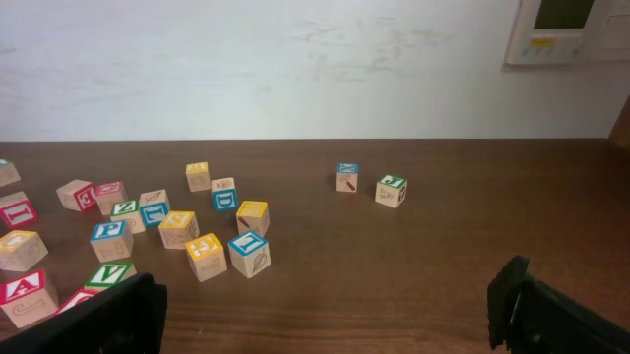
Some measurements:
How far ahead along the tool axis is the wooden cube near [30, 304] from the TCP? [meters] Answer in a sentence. The gripper's remaining advance to be level with the wooden cube near [30, 304] is 0.130 m.
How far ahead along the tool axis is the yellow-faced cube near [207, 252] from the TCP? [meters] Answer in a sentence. The gripper's remaining advance to be level with the yellow-faced cube near [207, 252] is 0.181 m.
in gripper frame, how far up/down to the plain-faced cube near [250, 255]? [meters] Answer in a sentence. The up/down offset of the plain-faced cube near [250, 255] from the tool axis, in the tool frame, is 0.129 m down.
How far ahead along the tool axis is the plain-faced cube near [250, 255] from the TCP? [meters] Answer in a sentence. The gripper's remaining advance to be level with the plain-faced cube near [250, 255] is 0.180 m.
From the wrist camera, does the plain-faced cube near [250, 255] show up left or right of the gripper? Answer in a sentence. From the hand's current position, the plain-faced cube near [250, 255] is to the left.
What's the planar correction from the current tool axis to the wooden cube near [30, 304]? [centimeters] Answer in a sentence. To center the wooden cube near [30, 304] on the tool axis, the gripper moves 24.6 cm to the left and 14.5 cm down.
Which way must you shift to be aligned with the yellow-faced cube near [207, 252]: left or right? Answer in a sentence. To center on the yellow-faced cube near [207, 252], the arm must translate left.
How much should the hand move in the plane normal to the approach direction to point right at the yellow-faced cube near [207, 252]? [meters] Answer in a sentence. In the tool frame, pointing the fingers straight at the yellow-faced cube near [207, 252] calls for a shift of 0.104 m to the left and 0.127 m down.
